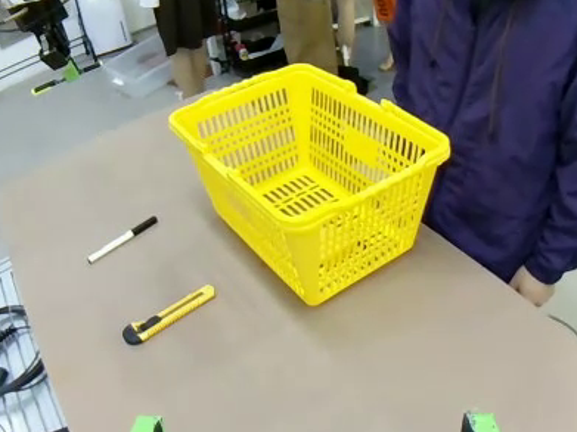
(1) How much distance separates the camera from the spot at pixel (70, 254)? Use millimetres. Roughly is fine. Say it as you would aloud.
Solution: eight hundred sixty-three millimetres
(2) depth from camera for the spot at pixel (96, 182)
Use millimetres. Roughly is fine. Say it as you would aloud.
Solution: one thousand twenty-five millimetres
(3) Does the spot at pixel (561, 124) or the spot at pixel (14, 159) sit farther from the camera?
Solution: the spot at pixel (14, 159)
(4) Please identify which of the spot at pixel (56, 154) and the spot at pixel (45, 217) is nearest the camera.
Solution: the spot at pixel (45, 217)
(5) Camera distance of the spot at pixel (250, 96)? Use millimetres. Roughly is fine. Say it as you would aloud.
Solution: eight hundred forty millimetres
